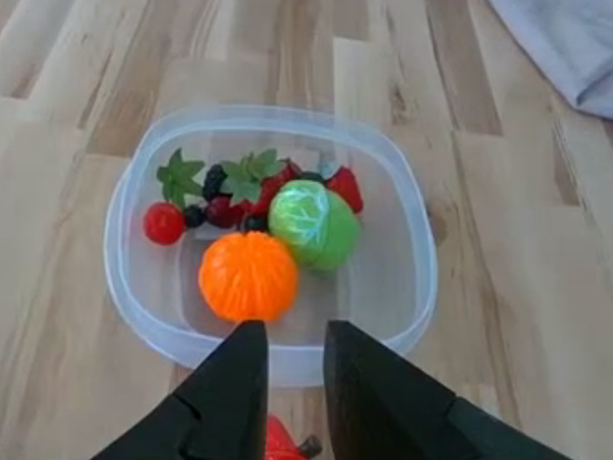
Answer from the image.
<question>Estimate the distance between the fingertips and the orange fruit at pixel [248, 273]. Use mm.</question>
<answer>Distance from the claw tips to the orange fruit at pixel [248, 273] is estimated at 195 mm.</answer>
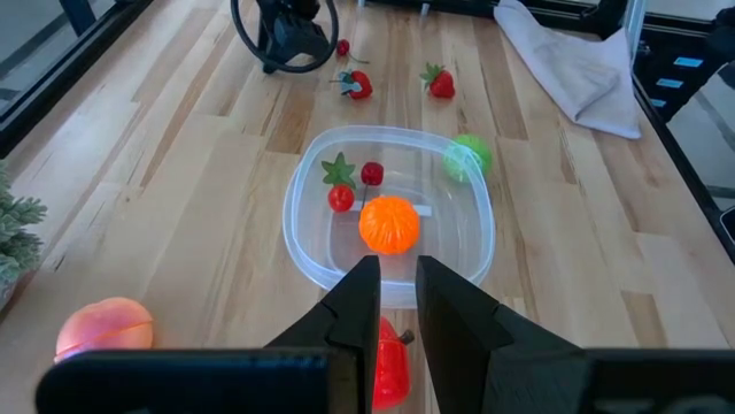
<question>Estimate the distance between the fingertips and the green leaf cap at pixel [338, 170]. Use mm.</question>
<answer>Distance from the claw tips to the green leaf cap at pixel [338, 170] is estimated at 276 mm.</answer>
